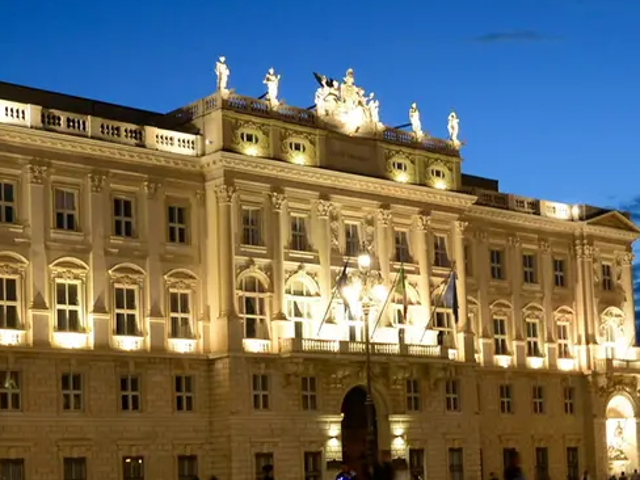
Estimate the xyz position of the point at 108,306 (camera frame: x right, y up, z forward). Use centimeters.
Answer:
(-809, -253, 5690)

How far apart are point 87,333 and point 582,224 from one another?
33.0m

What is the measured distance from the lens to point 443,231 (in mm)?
70060

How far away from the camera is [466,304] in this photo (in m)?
70.9

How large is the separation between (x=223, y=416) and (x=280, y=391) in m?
2.90

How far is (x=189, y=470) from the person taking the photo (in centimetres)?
5894

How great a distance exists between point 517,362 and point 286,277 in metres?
17.5

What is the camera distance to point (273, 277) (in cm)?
6168

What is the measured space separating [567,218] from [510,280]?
6.45 m

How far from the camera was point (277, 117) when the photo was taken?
63.1 meters

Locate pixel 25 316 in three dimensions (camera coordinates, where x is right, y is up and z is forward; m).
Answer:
(-10.76, -2.80, 54.38)

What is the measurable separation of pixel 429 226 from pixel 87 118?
60.7ft

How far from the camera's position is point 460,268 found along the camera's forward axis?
7043 cm

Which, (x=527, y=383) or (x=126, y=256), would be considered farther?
(x=527, y=383)

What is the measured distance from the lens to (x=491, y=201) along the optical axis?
2987 inches

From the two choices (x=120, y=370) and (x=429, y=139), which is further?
(x=429, y=139)

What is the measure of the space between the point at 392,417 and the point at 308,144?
40.6ft

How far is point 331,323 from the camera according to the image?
6339 cm

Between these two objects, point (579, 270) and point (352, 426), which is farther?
point (579, 270)

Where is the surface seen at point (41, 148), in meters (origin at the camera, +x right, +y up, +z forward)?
(-10.44, 3.41, 55.81)

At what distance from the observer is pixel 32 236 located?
5517 centimetres
